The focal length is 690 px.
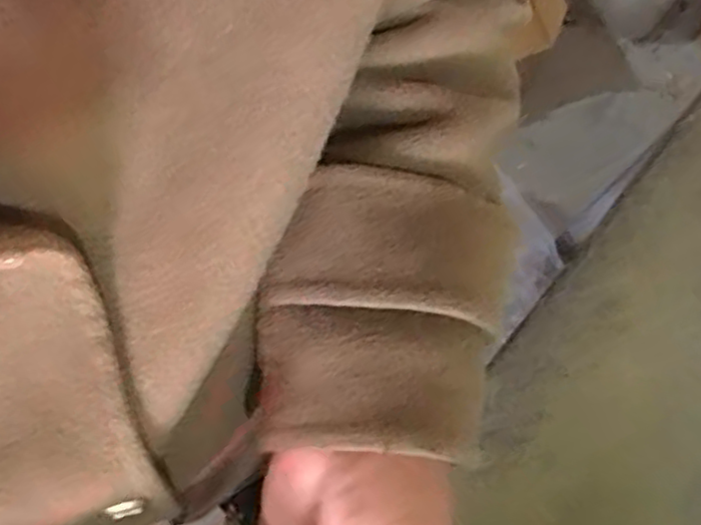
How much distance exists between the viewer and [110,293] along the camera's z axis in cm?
20.8

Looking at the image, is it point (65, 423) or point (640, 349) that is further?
point (640, 349)

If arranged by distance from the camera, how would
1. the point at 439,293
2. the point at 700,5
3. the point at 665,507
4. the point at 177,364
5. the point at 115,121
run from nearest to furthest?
the point at 115,121
the point at 177,364
the point at 439,293
the point at 665,507
the point at 700,5

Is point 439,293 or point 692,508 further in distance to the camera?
point 692,508

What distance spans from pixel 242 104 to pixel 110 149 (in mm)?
40

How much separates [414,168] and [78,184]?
12.3 cm

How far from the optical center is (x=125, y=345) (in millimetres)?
209

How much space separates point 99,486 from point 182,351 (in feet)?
0.178

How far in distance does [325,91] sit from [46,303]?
0.335ft

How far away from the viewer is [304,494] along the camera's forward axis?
0.762ft

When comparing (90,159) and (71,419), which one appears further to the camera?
(71,419)

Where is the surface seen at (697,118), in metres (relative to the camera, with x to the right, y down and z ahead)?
(0.204, -0.084, 0.433)

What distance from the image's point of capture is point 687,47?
128.3cm

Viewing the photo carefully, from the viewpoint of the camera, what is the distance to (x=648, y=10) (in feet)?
4.040

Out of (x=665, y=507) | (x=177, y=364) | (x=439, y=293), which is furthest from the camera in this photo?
(x=665, y=507)

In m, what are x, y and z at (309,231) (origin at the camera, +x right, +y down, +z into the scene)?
(-0.015, -0.011, 0.250)

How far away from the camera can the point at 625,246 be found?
39.7 cm

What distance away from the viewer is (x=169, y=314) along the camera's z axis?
0.202m

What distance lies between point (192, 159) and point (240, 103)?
0.021m

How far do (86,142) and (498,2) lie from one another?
17.8 cm

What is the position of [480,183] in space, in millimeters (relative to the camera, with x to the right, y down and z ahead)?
(49, -30, 270)

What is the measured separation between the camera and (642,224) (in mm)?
398

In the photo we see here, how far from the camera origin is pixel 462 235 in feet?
0.830
